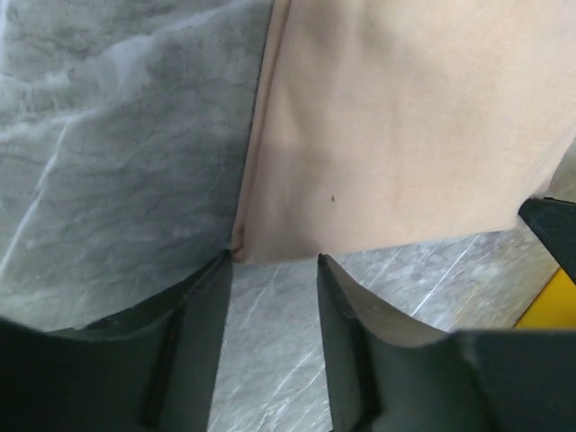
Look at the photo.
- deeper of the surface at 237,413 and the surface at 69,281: the surface at 237,413
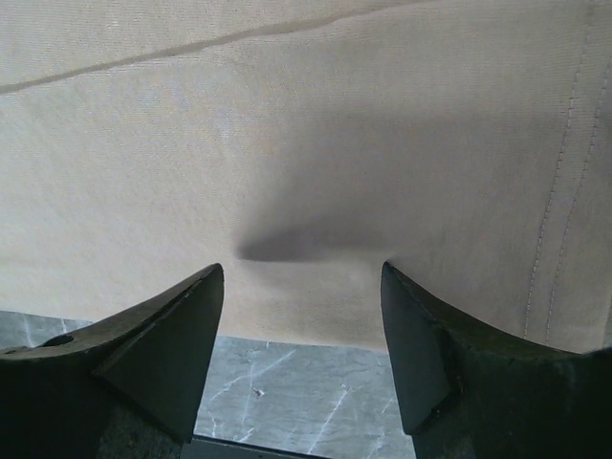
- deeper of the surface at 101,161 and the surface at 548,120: the surface at 101,161
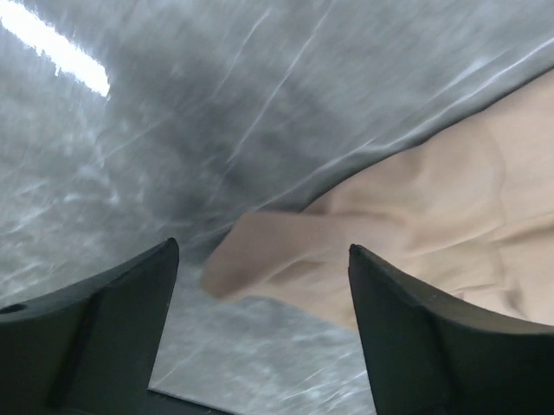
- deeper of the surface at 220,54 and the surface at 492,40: the surface at 492,40
